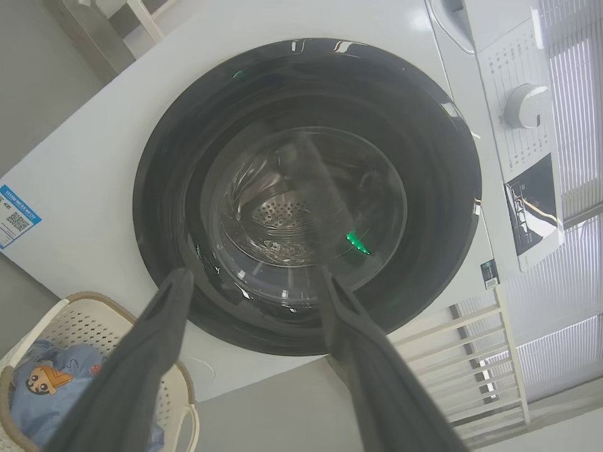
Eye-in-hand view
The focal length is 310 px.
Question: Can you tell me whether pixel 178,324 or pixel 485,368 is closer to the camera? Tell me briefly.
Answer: Pixel 178,324 is the nearer one.

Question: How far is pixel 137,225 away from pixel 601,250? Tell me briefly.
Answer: Around 2.38 m, point to point.

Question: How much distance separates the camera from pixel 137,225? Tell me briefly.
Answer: Maybe 0.41 m.

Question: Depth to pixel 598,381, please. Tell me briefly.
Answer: That's 2.55 m.

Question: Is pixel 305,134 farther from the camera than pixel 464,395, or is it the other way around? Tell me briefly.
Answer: Probably pixel 464,395.

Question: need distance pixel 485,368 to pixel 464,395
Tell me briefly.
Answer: About 0.33 m.

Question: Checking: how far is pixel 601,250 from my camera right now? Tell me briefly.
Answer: Depth: 1.84 m.

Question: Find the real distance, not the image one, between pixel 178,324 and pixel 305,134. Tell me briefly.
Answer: ~0.37 m

